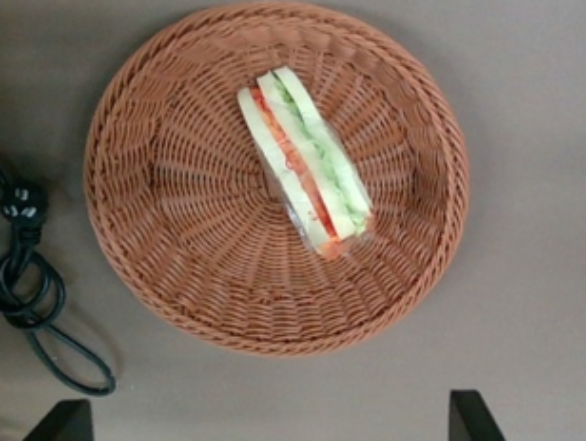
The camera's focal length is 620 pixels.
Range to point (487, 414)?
About 5.3 in

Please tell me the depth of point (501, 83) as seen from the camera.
About 19.1 in

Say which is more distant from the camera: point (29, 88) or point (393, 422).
Point (393, 422)

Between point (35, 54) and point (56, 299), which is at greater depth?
Point (56, 299)

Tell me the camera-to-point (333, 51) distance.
About 18.1 in

